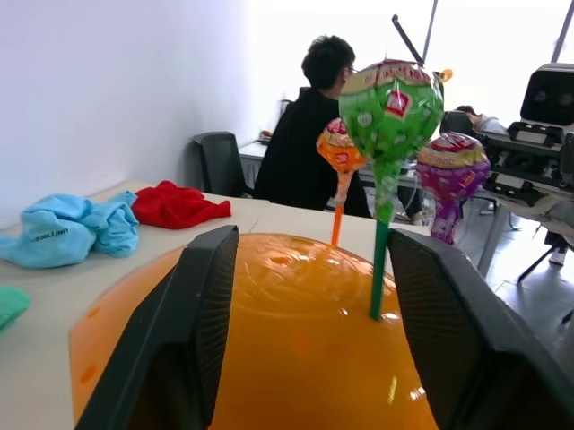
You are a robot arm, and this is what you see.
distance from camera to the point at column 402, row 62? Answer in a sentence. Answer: From the look of it, the point at column 402, row 62 is 112 mm from the camera.
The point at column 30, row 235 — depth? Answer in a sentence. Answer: The depth of the point at column 30, row 235 is 534 mm.
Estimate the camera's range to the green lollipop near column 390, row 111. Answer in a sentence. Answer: The scene depth at the green lollipop near column 390, row 111 is 108 mm.
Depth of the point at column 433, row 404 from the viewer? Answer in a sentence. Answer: In this image, the depth of the point at column 433, row 404 is roughly 74 mm.
